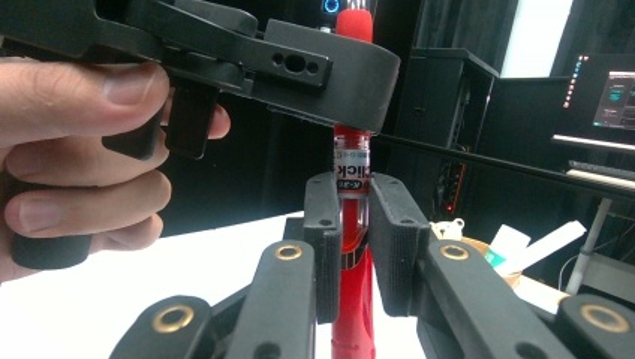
(1) How much distance separates the camera from the red pen?
Solution: Its depth is about 0.113 meters.
(2) Could you tell me how far apart the spot at (48, 274) and the spot at (137, 124) really are?
Solution: About 0.317 meters, straight-line.
(3) what is distance between the spot at (306, 89) and the spot at (613, 268)
Solution: 1.823 meters or so.
